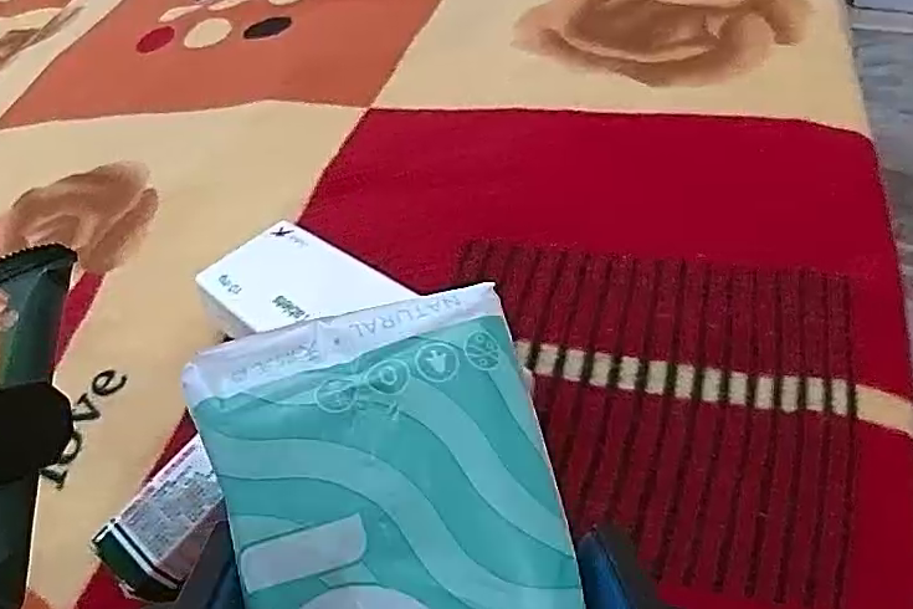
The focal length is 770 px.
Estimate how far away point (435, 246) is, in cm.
28.6
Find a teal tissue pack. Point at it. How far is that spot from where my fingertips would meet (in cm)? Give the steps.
Where the fingertips would meet: at (410, 561), depth ~ 12.9 cm
Teal tissue pack: at (400, 573), depth ~ 10.2 cm
Ahead = object depth - fingertip depth = 10.2 - 12.9 = -2.7 cm
Right of the fingertips ~ -0.2 cm
Down from the fingertips ~ -0.6 cm
Total distance = sqrt(ahead**2 + right**2 + down**2) = sqrt((-2.7)**2 + (-0.2)**2 + (-0.6)**2) = 2.8 cm
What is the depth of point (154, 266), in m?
0.324
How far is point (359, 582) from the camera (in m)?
0.102
